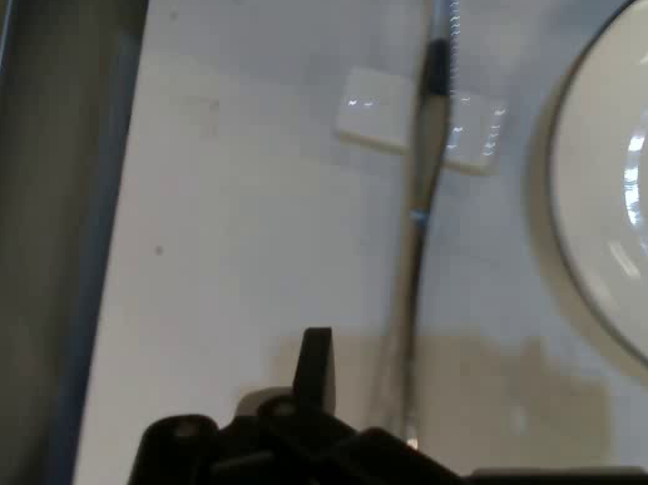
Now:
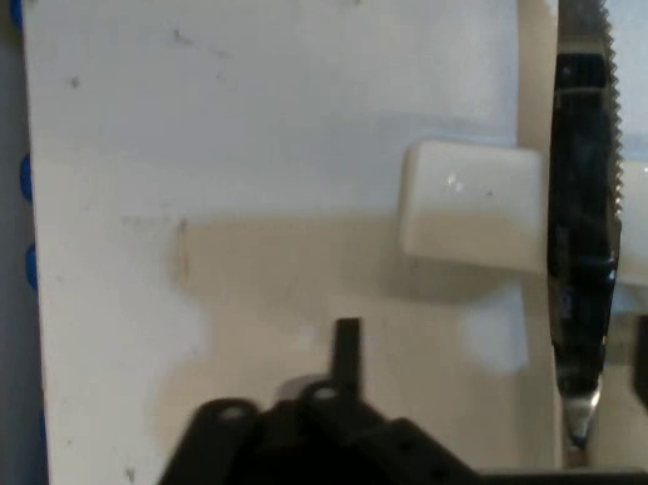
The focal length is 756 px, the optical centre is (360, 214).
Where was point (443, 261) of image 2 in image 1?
[357, 142]
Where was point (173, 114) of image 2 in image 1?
[223, 39]
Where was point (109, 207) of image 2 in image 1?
[178, 87]
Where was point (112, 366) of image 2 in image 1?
[161, 179]
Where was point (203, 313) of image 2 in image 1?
[218, 155]
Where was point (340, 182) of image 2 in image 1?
[308, 89]
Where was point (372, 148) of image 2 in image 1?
[329, 72]
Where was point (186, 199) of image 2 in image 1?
[220, 88]
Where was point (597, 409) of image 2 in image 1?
[430, 240]
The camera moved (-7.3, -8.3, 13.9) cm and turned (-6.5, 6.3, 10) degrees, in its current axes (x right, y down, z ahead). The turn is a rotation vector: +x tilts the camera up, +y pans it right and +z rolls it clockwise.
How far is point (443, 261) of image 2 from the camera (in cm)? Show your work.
Match in image 1: (357, 142)
Lens distortion: small
With the camera's turn undone = (357, 142) rotated by (6.5, -6.3, -10) degrees = (253, 63)
Shift in y = 63 - 261 = -198 px
Pixels from centre = 63 - 214 = -151 px
Depth = (focal length * move down - pixels from centre * move ahead) / shift = (756 * (-8.3) - (-151) * 13.9) / (-198) = (-6274.8 - (-2098.9)) / (-198) = -4175.9 / (-198) = 21.1 cm
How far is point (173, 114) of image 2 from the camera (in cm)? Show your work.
Match in image 1: (223, 39)
Lens distortion: small
With the camera's turn undone = (223, 39) rotated by (6.5, -6.3, -10) degrees = (91, -24)
Shift in y = -24 - 114 = -138 px
Pixels from centre = -24 - 214 = -238 px
Depth = (focal length * move down - pixels from centre * move ahead) / shift = (756 * (-8.3) - (-238) * 13.9) / (-138) = (-6274.8 - (-3308.2)) / (-138) = -2966.6 / (-138) = 21.5 cm
